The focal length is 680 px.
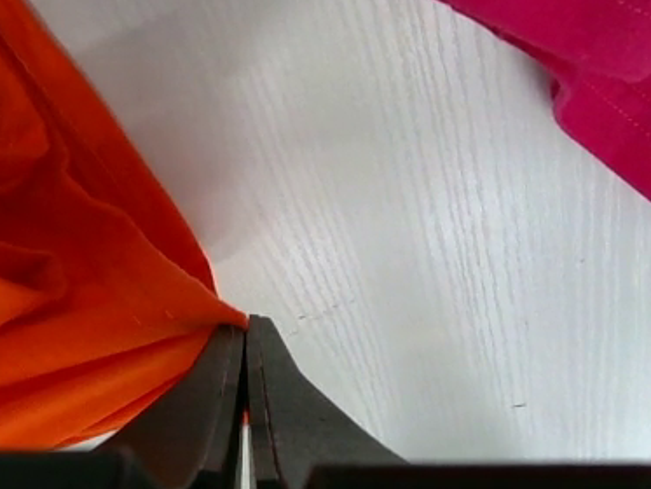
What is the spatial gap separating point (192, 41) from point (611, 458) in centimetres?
27.7

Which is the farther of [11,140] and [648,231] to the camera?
[648,231]

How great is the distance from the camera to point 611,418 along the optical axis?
309mm

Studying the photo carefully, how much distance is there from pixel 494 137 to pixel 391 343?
3.55 inches

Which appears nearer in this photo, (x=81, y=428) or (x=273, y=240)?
(x=81, y=428)

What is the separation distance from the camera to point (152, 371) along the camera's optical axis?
181mm

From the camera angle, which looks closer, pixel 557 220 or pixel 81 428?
pixel 81 428

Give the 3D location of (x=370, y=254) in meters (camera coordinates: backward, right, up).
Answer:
(-0.227, 0.014, -0.003)

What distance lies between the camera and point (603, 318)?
0.865ft

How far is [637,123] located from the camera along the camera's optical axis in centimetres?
19.8

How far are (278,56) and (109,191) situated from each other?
0.060 meters

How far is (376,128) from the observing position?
0.197 metres

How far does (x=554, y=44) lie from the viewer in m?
0.147

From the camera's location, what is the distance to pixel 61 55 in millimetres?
167

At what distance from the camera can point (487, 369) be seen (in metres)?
0.276

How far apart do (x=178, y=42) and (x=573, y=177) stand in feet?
0.413

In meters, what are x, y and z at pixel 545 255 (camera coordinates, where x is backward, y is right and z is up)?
(-0.238, 0.073, -0.004)

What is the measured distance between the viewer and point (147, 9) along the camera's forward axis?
6.50 inches

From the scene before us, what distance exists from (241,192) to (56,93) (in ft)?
0.199

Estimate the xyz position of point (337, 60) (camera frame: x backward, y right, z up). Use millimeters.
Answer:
(-181, 3, 49)

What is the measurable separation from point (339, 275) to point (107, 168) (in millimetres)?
87

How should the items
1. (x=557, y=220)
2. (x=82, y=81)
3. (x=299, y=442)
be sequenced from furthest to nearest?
(x=557, y=220), (x=82, y=81), (x=299, y=442)

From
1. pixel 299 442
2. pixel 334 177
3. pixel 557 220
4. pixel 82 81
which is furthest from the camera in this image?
pixel 557 220
